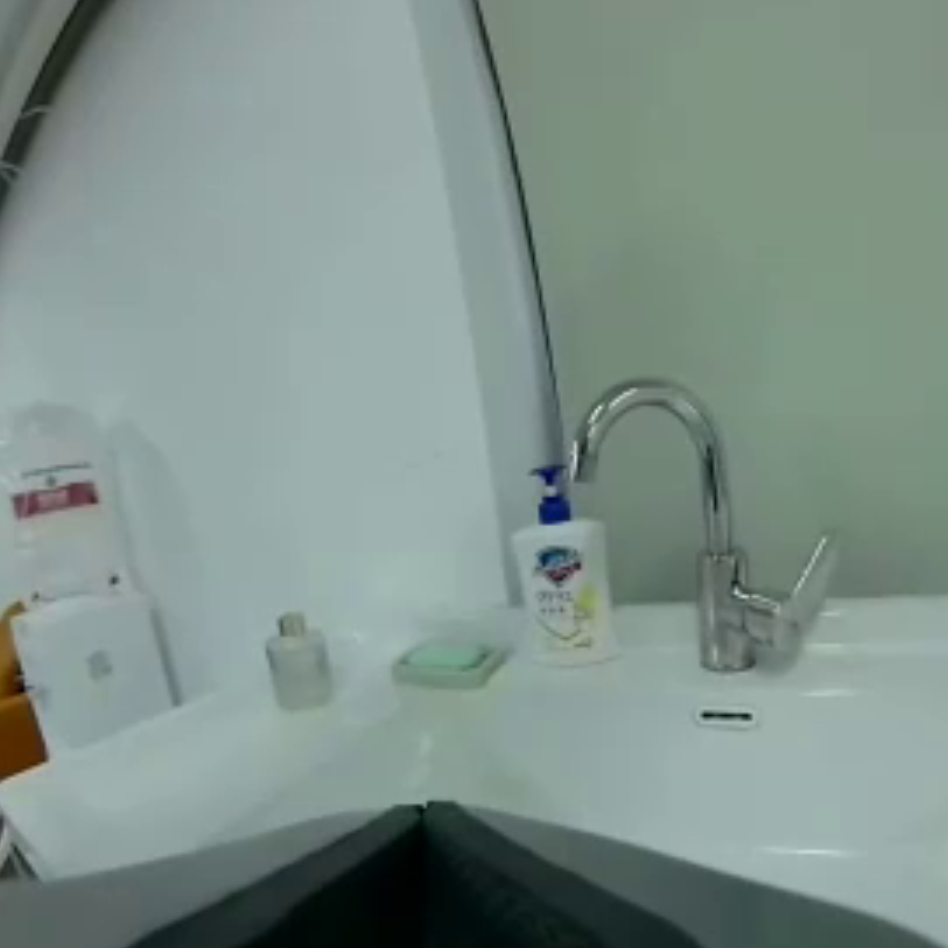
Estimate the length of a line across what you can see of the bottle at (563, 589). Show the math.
Real size ≈ 19.8 cm
Edges: (549, 466), (572, 664)
Size in the image = √((572 − 549)² + (664 − 466)²) = 199 px
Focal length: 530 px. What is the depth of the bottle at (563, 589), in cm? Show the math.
Depth = focal length × real size / size in the image = 530 × 19.8 / 199 = 52.7 cm
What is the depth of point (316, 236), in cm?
72.1
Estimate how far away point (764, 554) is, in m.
0.583
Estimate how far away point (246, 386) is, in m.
0.879
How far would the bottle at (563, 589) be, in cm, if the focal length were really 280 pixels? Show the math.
Depth = focal length × real size / size in the image = 280 × 19.8 / 199 = 27.9 cm
